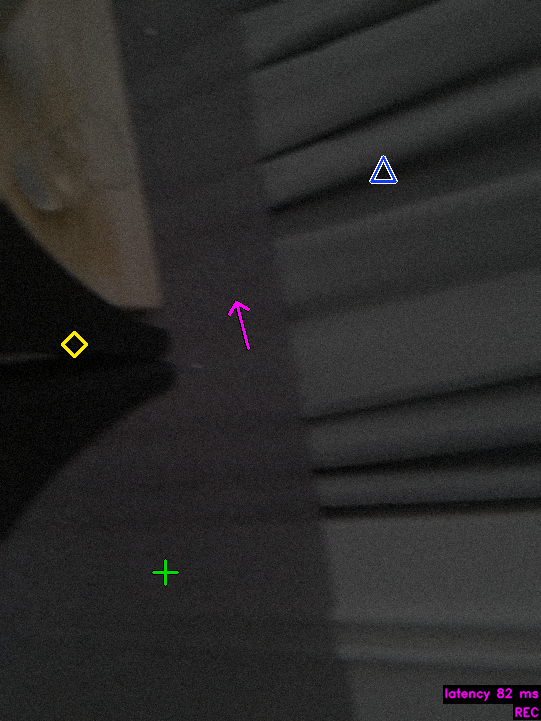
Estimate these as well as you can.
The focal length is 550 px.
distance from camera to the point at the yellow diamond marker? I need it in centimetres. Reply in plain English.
The image puts the point at the yellow diamond marker at a depth of 7.8 centimeters.
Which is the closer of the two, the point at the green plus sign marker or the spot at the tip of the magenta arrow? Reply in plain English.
Of the point at the green plus sign marker and the spot at the tip of the magenta arrow, the shallower in depth is the point at the green plus sign marker.
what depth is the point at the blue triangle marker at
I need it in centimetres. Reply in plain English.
The scene depth at the point at the blue triangle marker is 71.6 centimeters.
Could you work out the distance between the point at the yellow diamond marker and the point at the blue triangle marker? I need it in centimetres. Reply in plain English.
The actual distance between the point at the yellow diamond marker and the point at the blue triangle marker is close to 70.4 centimeters.
